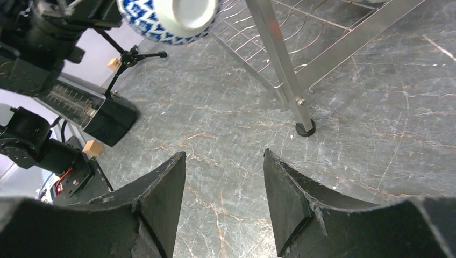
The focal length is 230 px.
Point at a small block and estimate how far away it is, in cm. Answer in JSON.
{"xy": [92, 150], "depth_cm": 48.5}
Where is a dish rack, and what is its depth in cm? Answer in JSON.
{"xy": [292, 38], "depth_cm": 38.7}
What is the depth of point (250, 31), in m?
0.461
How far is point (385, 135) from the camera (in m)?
0.237
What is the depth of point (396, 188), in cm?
20.9
